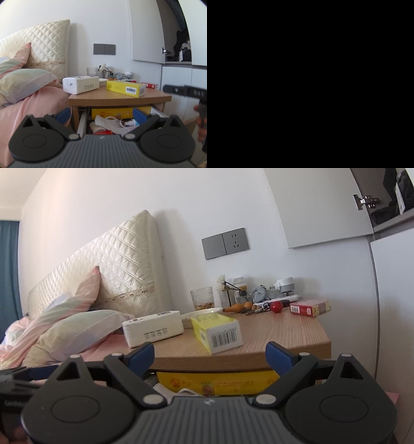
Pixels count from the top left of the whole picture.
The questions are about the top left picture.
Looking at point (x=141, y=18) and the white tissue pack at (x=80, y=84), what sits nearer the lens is the white tissue pack at (x=80, y=84).
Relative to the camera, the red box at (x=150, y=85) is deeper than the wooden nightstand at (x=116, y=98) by 6.7 in.
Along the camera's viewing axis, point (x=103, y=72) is 27.5 in out.
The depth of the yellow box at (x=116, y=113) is 14.6 in.
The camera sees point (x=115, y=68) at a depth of 29.6 in.
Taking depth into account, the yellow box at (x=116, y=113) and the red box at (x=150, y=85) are 10.0 in apart.
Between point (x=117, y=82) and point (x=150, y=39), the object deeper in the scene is point (x=150, y=39).
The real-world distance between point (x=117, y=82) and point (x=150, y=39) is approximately 25.1 in.
